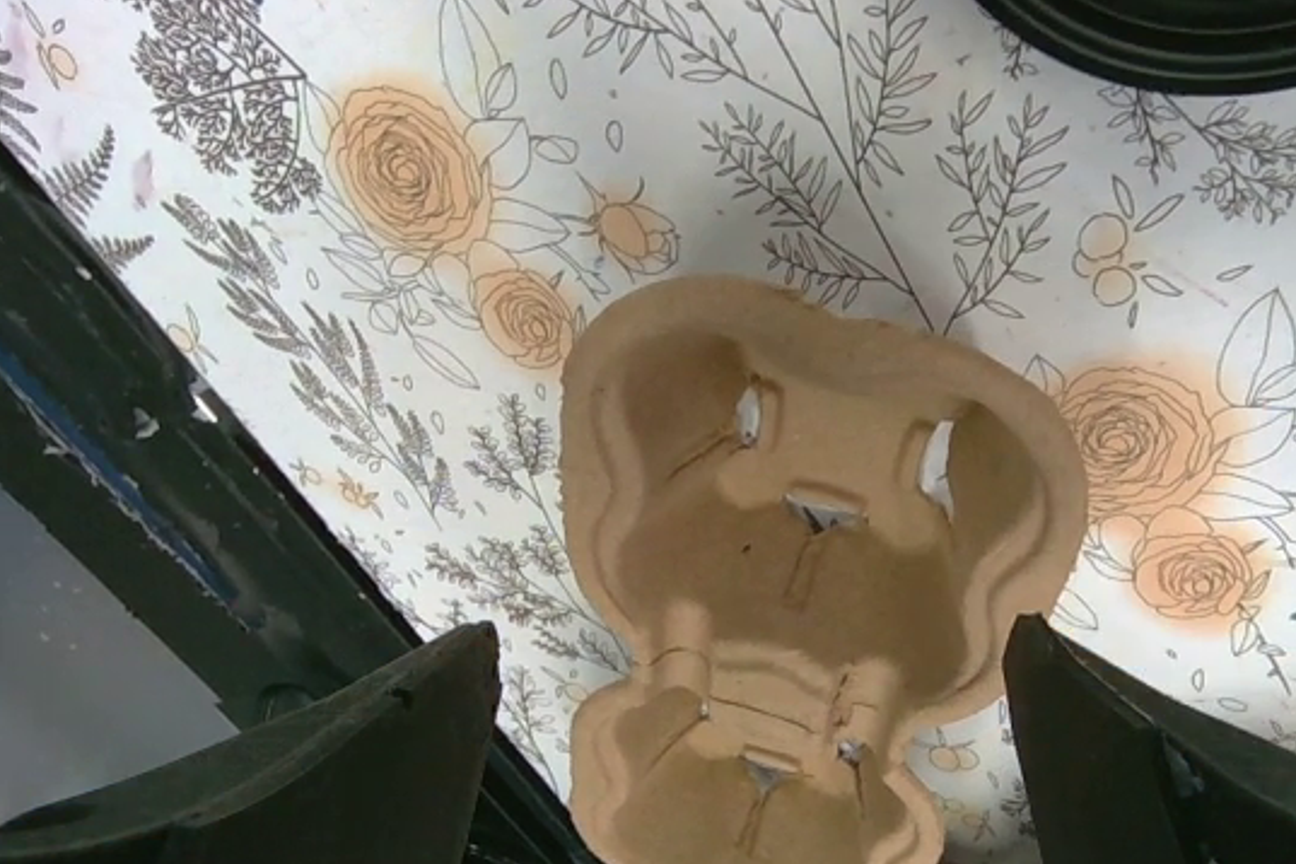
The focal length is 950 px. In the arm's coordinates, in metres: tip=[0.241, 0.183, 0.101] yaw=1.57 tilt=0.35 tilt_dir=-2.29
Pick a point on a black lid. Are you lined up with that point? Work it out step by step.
Black lid: pixel (1159, 10)
Where the gripper would land: (858, 383)
Error right in the image ≈ 0.044 m
Error up in the image ≈ 0.084 m
Image right, in the arm's axes = (cos(yaw), sin(yaw)) = (cos(1.57), sin(1.57)) = (0.001, 1.000)
Image up, in the arm's axes = (-sin(yaw), cos(yaw)) = (-1.000, 0.001)
Move = error right × image right + error up × image up = 0.044 × (0.001, 1.000) + 0.084 × (-1.000, 0.001) = (-0.084, 0.044) m
New position = tip + move = (0.241, 0.183) + (-0.084, 0.044) = (0.157, 0.227) m
Distance to move = √((-0.084)² + 0.044²) = 0.095 m
Lined up (within 0.02 m)? 0.095 ≥ 0.02, so no
